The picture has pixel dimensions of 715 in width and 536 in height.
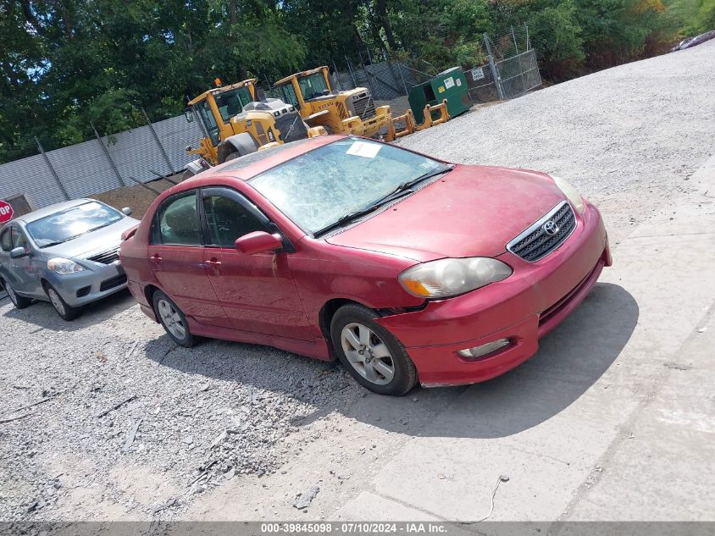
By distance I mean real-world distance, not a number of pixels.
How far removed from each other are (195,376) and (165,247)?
1238mm

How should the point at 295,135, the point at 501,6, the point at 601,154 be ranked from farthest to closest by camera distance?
the point at 501,6, the point at 295,135, the point at 601,154

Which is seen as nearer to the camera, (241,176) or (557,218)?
(557,218)

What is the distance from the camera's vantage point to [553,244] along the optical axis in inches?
148

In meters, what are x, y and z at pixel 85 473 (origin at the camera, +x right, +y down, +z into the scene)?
(-1.97, 1.49, 4.26)

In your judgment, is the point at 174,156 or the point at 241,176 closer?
the point at 241,176

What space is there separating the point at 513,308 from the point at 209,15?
31.6m

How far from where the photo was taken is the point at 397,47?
33342 mm

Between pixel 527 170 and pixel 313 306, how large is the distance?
2096 millimetres

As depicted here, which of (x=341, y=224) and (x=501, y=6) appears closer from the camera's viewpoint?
(x=341, y=224)

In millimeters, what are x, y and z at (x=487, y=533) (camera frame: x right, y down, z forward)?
(582, 1187, 2638)

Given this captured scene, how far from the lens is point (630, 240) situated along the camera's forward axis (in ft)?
17.2

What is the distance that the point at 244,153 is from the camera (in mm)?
15057

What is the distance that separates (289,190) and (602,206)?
3.67 metres

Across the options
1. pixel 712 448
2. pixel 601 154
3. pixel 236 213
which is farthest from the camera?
pixel 601 154

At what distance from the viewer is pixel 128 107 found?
86.0ft

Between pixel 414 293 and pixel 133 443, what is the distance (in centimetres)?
256

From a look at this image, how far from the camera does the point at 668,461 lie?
8.90ft

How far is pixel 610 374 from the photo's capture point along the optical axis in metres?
3.49

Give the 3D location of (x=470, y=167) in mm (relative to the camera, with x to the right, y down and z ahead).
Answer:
(944, -841, 4917)

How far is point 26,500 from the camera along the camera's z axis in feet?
13.5

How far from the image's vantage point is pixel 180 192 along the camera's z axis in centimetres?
529

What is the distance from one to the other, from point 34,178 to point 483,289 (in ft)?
79.1
